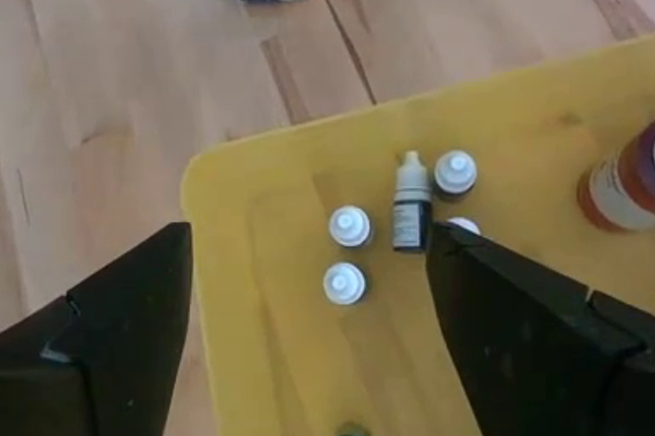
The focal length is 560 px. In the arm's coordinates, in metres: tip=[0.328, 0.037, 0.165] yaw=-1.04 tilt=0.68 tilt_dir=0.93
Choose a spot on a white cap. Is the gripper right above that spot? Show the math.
White cap: pixel (346, 281)
Going straight down, the gripper lands at: (398, 285)
Gap right in the image ≈ -0.018 m
Gap up in the image ≈ 0.000 m
Image right, in the arm's axes = (cos(yaw), sin(yaw)) = (cos(-1.04), sin(-1.04)) = (0.506, -0.862)
Image up, in the arm's axes = (-sin(yaw), cos(yaw)) = (0.862, 0.506)
Move = gap right × image right + gap up × image up = -0.018 × (0.506, -0.862) + 0.000 × (0.862, 0.506) = (-0.009, 0.016) m
Target = tip + move = (0.328, 0.037) + (-0.009, 0.016) = (0.319, 0.053) m
Length of the move = √((-0.009)² + 0.016²) = 0.018 m
Lined up (within 0.02 m)? 0.018 < 0.02, so yes
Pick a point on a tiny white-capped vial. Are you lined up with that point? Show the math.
Tiny white-capped vial: pixel (349, 223)
Going straight down, the gripper lands at: (398, 285)
Gap right in the image ≈ -0.017 m
Gap up in the image ≈ 0.025 m
Image right, in the arm's axes = (cos(yaw), sin(yaw)) = (cos(-1.04), sin(-1.04)) = (0.506, -0.862)
Image up, in the arm's axes = (-sin(yaw), cos(yaw)) = (0.862, 0.506)
Move = gap right × image right + gap up × image up = -0.017 × (0.506, -0.862) + 0.025 × (0.862, 0.506) = (0.013, 0.027) m
Target = tip + move = (0.328, 0.037) + (0.013, 0.027) = (0.341, 0.064) m
Length of the move = √(0.013² + 0.027²) = 0.030 m
Lined up (within 0.02 m)? 0.030 ≥ 0.02, so no
